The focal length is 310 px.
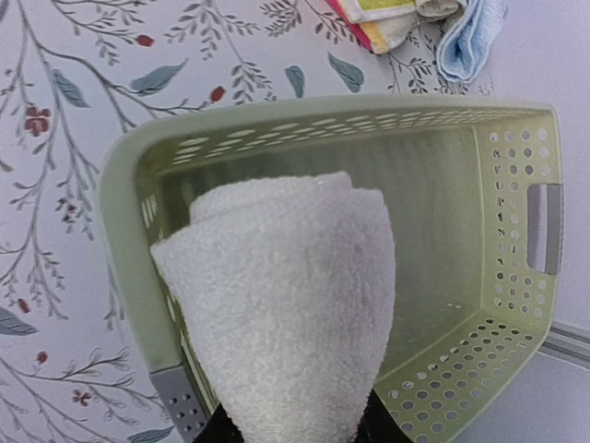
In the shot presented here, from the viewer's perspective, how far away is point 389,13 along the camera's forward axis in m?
0.167

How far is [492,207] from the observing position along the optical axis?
0.784 feet

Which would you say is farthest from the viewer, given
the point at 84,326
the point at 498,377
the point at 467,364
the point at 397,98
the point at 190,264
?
the point at 467,364

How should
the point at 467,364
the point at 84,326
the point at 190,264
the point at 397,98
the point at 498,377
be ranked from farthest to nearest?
the point at 467,364
the point at 498,377
the point at 84,326
the point at 397,98
the point at 190,264

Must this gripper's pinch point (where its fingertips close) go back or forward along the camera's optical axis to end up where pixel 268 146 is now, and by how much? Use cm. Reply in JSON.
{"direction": "forward", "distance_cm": 6.0}

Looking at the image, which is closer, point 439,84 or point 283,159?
point 283,159

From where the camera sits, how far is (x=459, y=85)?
24.1cm

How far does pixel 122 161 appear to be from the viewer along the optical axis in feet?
0.242

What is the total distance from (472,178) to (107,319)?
28.3cm

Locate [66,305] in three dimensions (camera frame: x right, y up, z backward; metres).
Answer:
(-0.118, -0.044, -0.127)

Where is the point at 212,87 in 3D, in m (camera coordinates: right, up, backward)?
(-0.044, 0.069, -0.151)

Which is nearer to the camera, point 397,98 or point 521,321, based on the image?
point 397,98

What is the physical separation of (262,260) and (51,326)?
14.6 centimetres

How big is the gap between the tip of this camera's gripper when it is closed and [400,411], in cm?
15.1

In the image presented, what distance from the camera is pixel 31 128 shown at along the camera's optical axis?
0.365 feet

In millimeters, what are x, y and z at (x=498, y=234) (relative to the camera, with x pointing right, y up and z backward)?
(179, -14, -240)

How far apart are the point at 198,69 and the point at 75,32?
0.073 meters

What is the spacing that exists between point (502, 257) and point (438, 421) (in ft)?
0.503

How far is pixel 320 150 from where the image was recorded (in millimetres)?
173

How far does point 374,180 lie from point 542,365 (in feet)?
1.067

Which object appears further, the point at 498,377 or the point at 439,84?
the point at 439,84

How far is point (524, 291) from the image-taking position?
0.744 ft

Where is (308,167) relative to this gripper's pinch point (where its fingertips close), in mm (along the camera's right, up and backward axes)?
(5, 81, -77)

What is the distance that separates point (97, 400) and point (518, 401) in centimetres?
39.4

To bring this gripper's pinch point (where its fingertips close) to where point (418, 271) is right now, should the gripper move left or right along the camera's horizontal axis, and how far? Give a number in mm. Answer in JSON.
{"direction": "right", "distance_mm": 92}

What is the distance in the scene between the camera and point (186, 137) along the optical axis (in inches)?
3.31

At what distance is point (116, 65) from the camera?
12.7 centimetres
